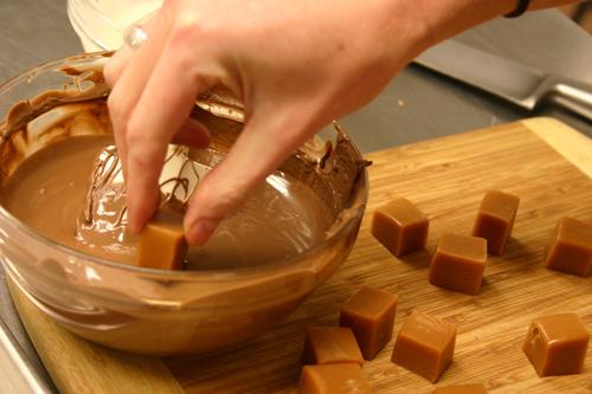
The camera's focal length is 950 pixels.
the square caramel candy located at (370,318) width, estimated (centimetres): 2
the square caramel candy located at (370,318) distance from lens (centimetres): 35
